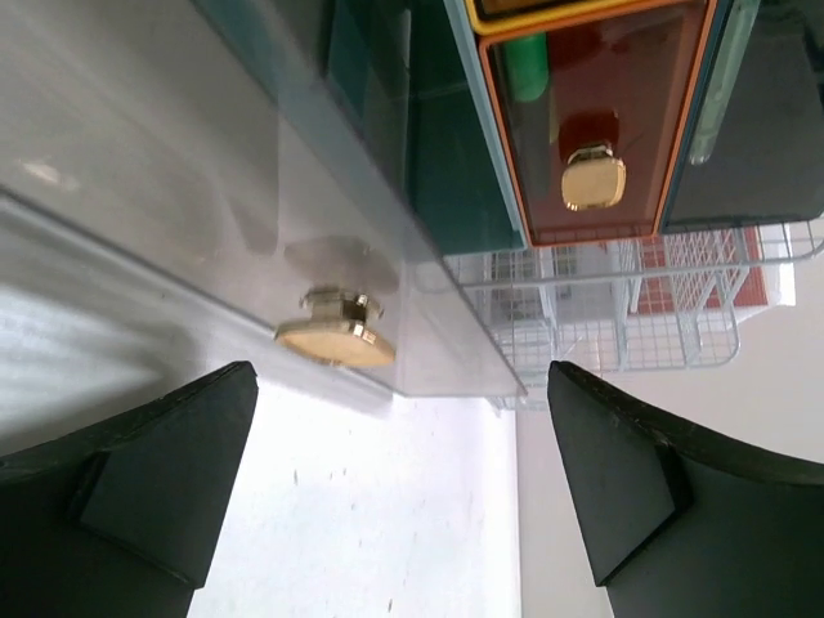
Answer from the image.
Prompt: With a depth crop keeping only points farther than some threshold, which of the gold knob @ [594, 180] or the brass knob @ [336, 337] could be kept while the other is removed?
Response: the gold knob

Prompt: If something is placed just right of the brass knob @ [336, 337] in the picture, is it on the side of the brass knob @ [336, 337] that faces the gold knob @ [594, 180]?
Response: yes

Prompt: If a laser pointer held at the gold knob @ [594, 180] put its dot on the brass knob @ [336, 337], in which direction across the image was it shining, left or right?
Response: left

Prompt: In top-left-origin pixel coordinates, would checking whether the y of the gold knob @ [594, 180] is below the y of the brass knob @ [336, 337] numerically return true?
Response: yes

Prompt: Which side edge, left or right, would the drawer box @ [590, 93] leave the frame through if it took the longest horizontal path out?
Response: left

